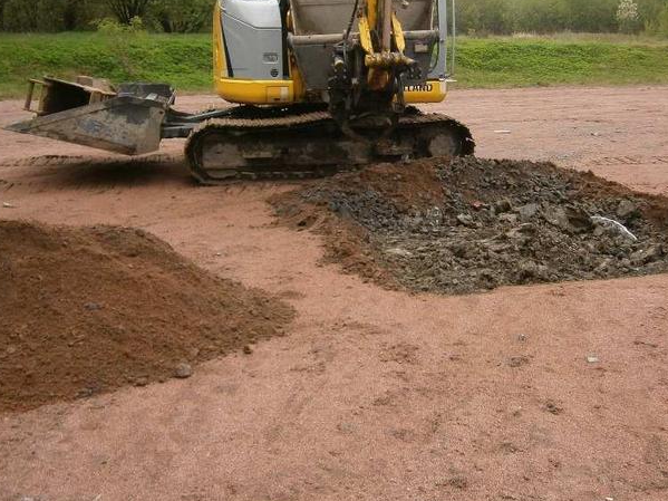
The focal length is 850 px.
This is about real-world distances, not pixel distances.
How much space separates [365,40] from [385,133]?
1.55 m

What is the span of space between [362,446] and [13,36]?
26962 millimetres

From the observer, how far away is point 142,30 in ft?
94.3

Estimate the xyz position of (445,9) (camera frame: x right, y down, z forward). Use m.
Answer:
(1.28, -2.77, 9.60)

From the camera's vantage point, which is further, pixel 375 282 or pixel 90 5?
pixel 90 5

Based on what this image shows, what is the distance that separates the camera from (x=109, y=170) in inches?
428

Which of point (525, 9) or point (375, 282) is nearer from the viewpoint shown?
point (375, 282)

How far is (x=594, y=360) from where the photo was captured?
453 cm

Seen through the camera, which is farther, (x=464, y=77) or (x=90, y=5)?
(x=90, y=5)

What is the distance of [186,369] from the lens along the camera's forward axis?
4589 mm

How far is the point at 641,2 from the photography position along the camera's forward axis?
4795 cm

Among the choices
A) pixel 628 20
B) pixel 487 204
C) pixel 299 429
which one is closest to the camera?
pixel 299 429

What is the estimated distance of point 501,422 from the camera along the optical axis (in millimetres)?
3920

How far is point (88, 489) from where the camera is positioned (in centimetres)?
356

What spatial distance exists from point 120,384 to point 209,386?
0.44 m

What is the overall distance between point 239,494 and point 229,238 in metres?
4.18

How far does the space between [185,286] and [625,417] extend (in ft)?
8.96

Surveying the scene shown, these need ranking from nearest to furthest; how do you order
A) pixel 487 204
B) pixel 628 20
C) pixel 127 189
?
pixel 487 204 < pixel 127 189 < pixel 628 20

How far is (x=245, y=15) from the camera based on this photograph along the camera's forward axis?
9612 millimetres

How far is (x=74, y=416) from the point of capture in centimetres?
419

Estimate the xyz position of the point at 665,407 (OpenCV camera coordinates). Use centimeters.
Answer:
(157, 74, 398)

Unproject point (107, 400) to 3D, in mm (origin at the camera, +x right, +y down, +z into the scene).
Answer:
(-1092, 720, 4341)

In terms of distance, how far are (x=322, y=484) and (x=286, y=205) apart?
16.3 feet
